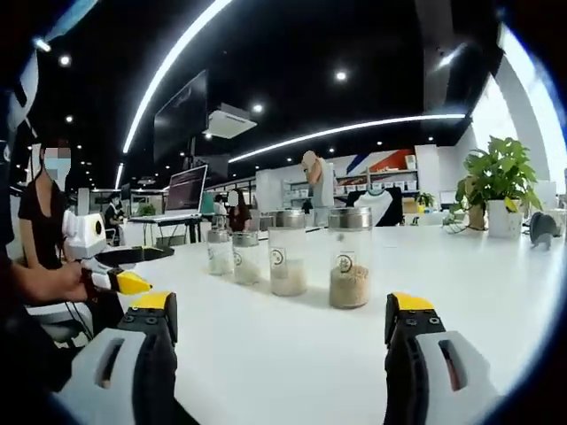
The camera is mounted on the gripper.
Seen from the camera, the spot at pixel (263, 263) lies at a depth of 43.9 centimetres.
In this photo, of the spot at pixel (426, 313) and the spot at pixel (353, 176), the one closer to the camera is the spot at pixel (426, 313).
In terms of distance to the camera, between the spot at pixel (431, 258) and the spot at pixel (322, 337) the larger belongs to the spot at pixel (431, 258).
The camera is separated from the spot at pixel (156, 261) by 41.8 centimetres.
